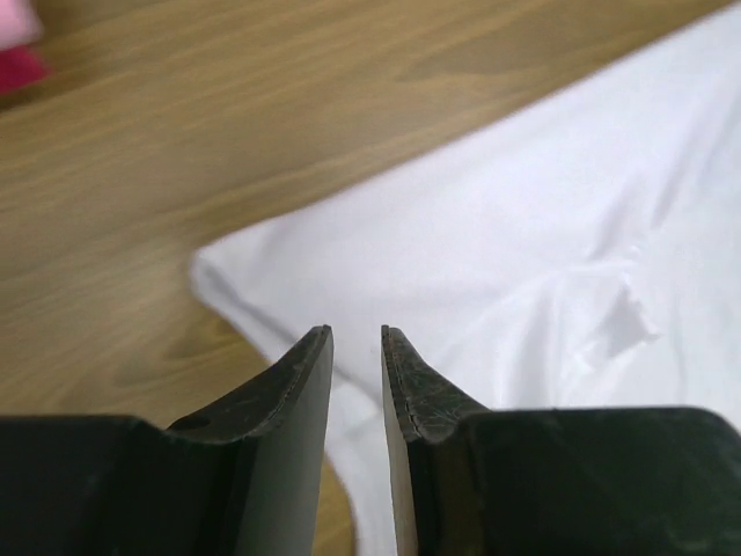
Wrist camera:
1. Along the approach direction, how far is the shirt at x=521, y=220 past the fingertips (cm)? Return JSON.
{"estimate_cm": 11.4}
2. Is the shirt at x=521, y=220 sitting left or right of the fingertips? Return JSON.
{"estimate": "right"}
